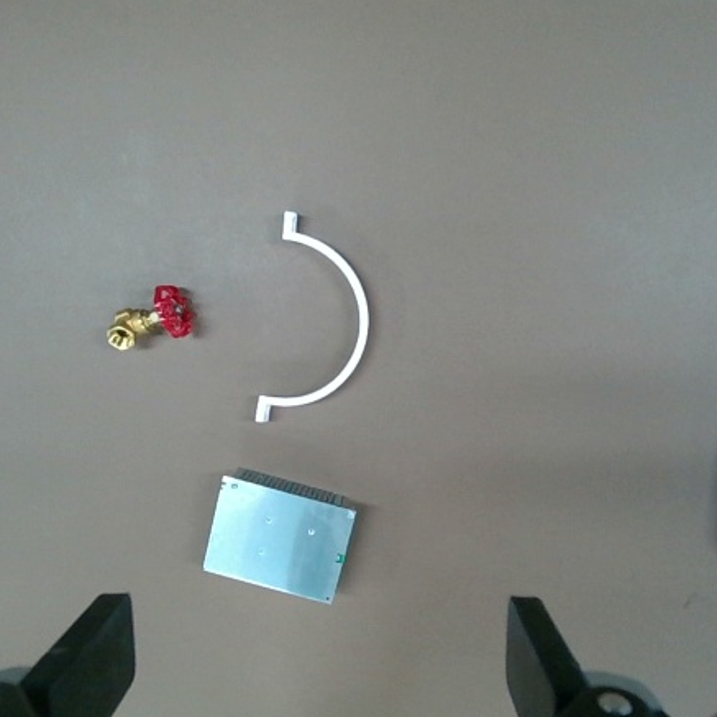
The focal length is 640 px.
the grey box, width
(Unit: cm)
13.0
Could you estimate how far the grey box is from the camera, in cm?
60.5
